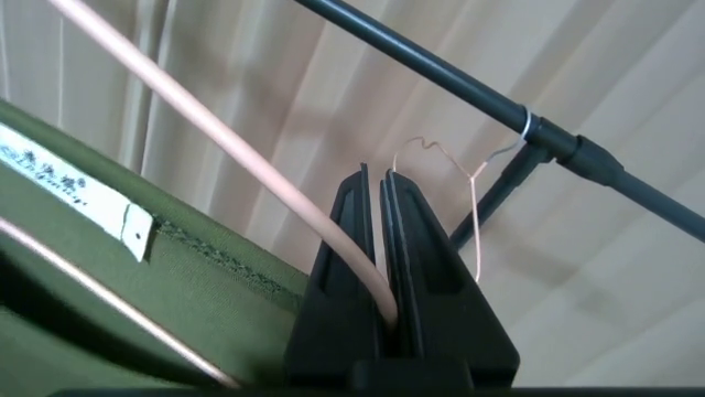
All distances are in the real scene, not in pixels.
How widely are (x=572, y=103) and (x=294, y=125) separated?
457mm

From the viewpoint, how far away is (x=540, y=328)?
0.768 metres

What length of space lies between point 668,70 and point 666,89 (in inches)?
1.07

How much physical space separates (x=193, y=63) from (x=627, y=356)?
1.042 metres

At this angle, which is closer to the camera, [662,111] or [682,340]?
[662,111]

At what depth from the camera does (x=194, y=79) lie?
0.658 m

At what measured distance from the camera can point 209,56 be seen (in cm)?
62.8

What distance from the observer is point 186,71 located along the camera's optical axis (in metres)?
0.649

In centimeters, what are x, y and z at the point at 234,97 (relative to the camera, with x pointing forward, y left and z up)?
(66.5, 22.0, 18.9)

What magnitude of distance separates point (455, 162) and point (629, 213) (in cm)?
29.6

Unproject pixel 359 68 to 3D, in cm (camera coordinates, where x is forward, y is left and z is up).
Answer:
(58.1, -1.3, 21.1)

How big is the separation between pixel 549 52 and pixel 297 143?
1.443 ft

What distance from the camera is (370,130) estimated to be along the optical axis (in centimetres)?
64.1

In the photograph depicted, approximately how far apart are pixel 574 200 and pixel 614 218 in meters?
0.074

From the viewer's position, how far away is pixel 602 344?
0.753m

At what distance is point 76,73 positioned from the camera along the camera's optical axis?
0.682 meters

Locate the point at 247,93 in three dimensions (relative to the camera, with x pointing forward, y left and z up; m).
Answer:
(0.653, 0.192, 0.193)

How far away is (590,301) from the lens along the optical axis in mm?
704

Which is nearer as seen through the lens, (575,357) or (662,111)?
(662,111)

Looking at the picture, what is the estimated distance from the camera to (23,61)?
72.5 cm

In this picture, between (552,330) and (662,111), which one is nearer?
(662,111)
